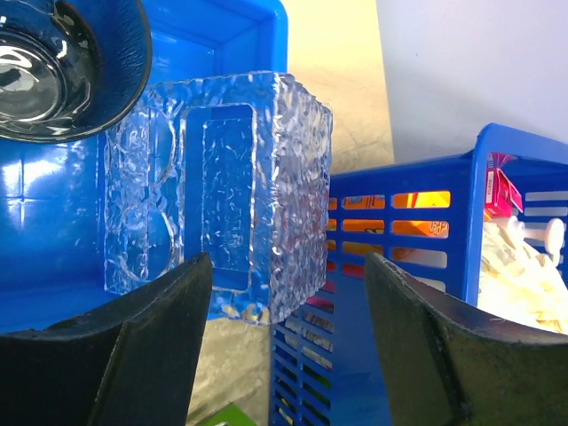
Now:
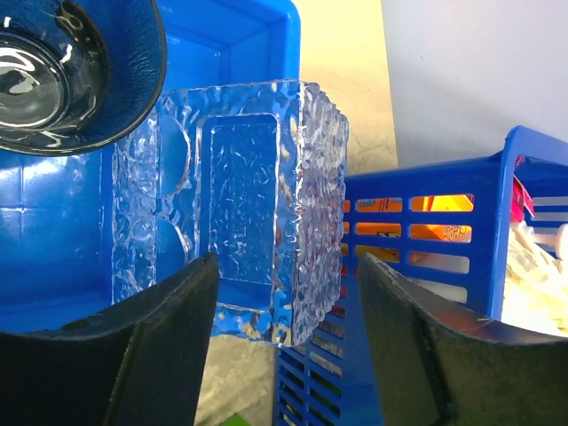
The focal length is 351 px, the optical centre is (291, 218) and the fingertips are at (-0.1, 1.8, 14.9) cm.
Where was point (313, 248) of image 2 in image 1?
[290, 232]
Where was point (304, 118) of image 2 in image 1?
[280, 108]
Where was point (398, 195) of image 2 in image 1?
[381, 192]
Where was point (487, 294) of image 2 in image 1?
[461, 288]
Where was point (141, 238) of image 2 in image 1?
[133, 226]
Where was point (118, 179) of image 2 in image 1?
[110, 169]
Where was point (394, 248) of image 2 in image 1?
[379, 244]
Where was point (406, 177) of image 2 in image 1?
[389, 174]
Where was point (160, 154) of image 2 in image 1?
[154, 149]
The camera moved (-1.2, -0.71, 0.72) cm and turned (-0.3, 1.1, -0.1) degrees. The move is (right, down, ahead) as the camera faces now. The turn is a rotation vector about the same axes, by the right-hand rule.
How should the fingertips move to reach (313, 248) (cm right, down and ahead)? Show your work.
In image 1: (290, 232)
Lens distortion: small
Without the rotation = (290, 232) rotated by (0.3, -1.1, 0.1) degrees = (283, 230)
Disparity in x = 283 - 313 = -30 px
Pixels from centre = 283 - 291 = -8 px
Depth = (focal length * move right - pixels from centre * move ahead) / disparity = (351 * (-1.2) - (-8) * 0.72) / (-30) = (-421.2 - (-5.76)) / (-30) = -415.44 / (-30) = 13.8 cm
Right of the camera = (x - centre x) * depth / focal length = (313 - 291) * 13.8 / 351 = 0.9 cm
Down from the camera = (y - centre y) * depth / focal length = (248 - 218) * 13.8 / 351 = 1.2 cm
Offset = (right, down, depth) - fingertips = (0.9, 1.2, 13.8) - (-0.1, 1.8, 14.9) = (1.0, -0.6, -1.1) cm
Is that point where the fingertips would close? maybe
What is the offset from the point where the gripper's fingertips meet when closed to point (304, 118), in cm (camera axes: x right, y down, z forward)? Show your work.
In image 1: (280, 108)
Lens distortion: small
Without the rotation = (280, 108) rotated by (0.3, -1.1, 0.1) degrees = (273, 106)
Disparity in x = 273 - 304 = -31 px
Pixels from centre = 273 - 291 = -18 px
Depth = (focal length * move right - pixels from centre * move ahead) / disparity = (351 * (-1.2) - (-18) * 0.72) / (-31) = (-421.2 - (-12.96)) / (-31) = -408.24 / (-31) = 13.2 cm
Right of the camera = (x - centre x) * depth / focal length = (304 - 291) * 13.2 / 351 = 0.5 cm
Down from the camera = (y - centre y) * depth / focal length = (118 - 218) * 13.2 / 351 = -3.8 cm
Offset = (right, down, depth) - fingertips = (0.5, -3.8, 13.2) - (-0.1, 1.8, 14.9) = (0.6, -5.6, -1.7) cm
Is that point where the fingertips would close? no
